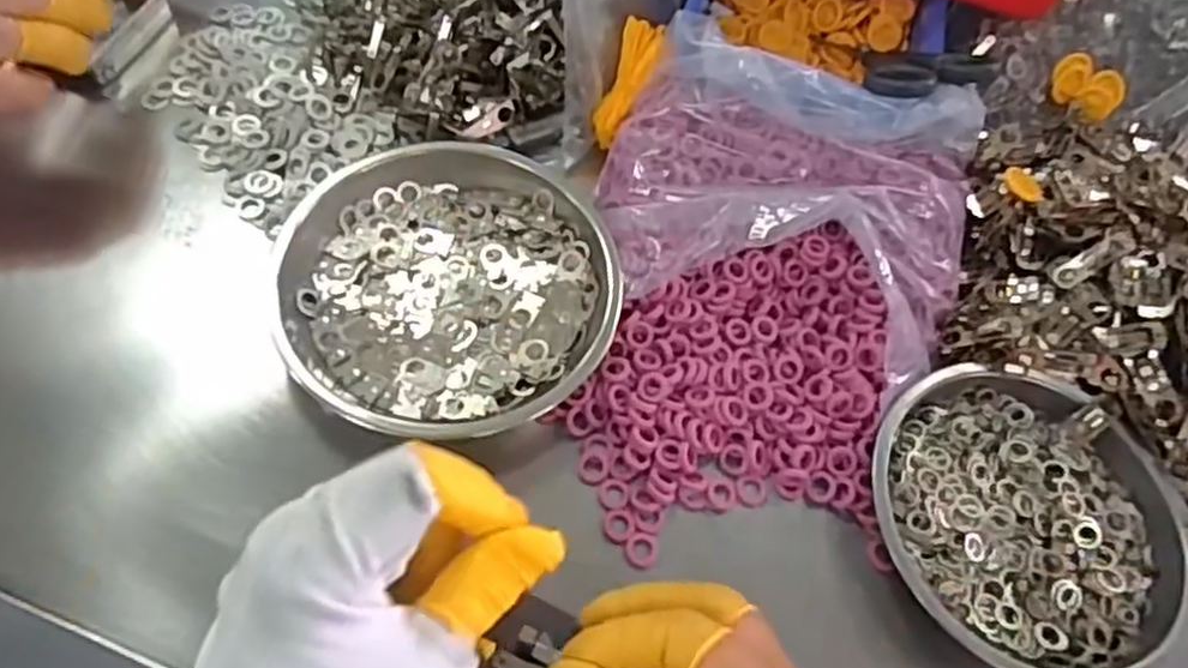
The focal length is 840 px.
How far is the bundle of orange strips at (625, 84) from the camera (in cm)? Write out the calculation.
Opposite edges: (648, 21), (603, 150)
Actual span: about 7.0 cm
Span in the image = sqrt((648 - 603)^2 + (150 - 21)^2) = 137 px
Distance = focal length * actual span / span in the image = 840 * 7.0 / 137 = 42.9 cm
